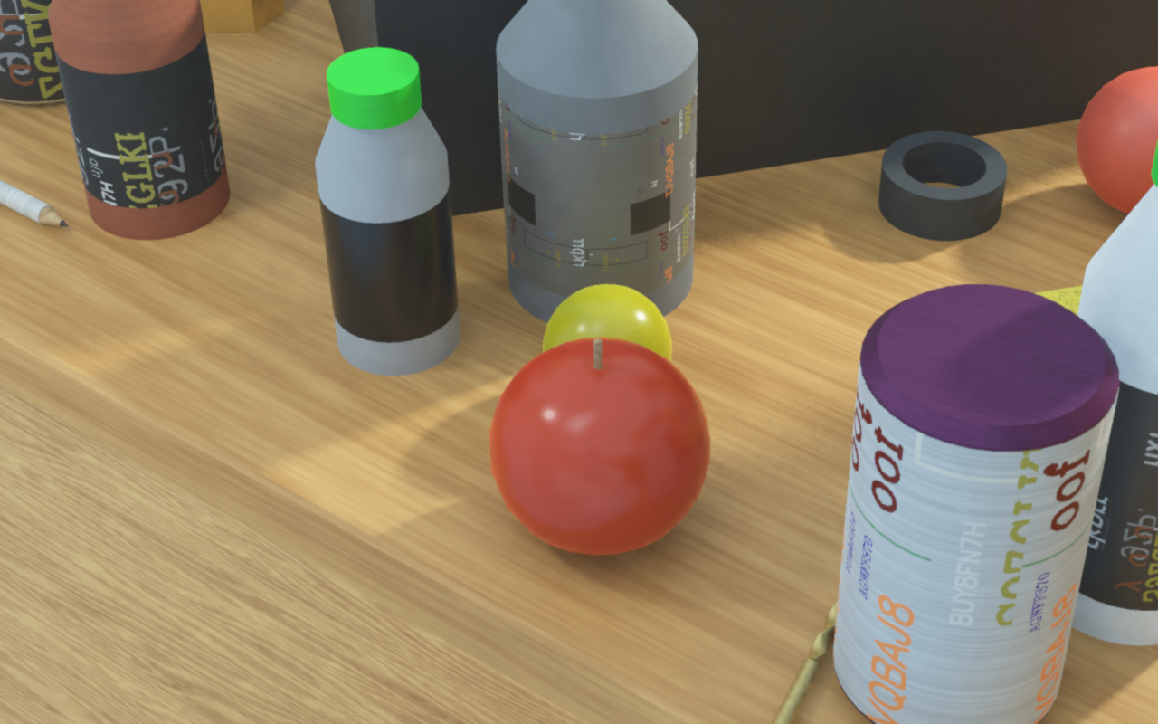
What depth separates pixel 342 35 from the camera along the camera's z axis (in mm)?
867

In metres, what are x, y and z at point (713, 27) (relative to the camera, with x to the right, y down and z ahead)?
(0.051, -0.126, 0.748)

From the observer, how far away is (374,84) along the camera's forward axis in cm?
63.8

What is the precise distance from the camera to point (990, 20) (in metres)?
0.777

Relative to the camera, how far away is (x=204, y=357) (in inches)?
27.88

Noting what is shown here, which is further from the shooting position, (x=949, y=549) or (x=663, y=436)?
(x=663, y=436)

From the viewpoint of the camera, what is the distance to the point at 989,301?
1.722ft

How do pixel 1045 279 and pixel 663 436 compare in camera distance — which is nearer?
pixel 663 436

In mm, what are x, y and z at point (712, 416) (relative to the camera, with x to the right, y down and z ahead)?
(46, 19, 677)

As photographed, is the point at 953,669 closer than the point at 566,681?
Yes

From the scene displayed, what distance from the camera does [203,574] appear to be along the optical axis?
1693 millimetres

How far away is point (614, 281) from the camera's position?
700 mm

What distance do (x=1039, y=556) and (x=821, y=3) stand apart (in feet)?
1.004

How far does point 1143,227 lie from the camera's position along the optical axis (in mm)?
524

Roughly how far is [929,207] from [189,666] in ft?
3.354

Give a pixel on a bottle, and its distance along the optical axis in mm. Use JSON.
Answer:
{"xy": [386, 217], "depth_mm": 655}

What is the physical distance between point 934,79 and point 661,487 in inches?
10.75

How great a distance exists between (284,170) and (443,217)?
5.97 inches
